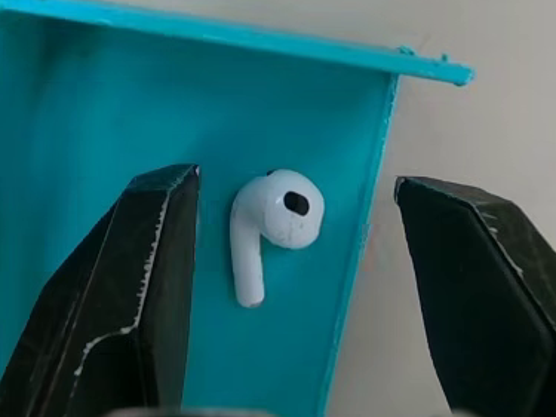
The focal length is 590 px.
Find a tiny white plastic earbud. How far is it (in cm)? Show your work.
Position in the image: (270, 233)
Edge pixels: (231, 267), (307, 180)
Size in pixels = sqrt((307 - 231)^2 + (267 - 180)^2) = 116 px
Actual size ≈ 2.4 cm
Distance = focal length * actual size / size in pixels = 590 * 2.4 / 116 = 12.2 cm
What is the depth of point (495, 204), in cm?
7.8
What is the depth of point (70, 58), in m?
0.111
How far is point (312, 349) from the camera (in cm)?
12.2
